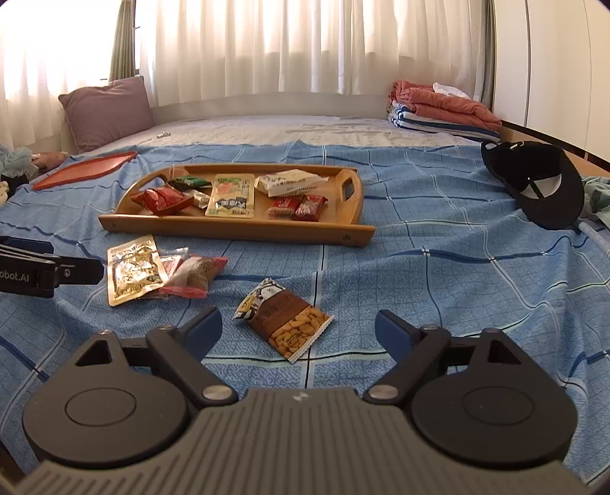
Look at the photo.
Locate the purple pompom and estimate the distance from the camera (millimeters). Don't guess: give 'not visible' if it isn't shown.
not visible
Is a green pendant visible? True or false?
false
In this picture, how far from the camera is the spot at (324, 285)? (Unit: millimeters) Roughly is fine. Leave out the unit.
246
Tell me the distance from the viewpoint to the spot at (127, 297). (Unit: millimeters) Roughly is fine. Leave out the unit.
226
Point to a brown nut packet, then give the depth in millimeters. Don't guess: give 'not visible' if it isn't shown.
(284, 322), 208 mm
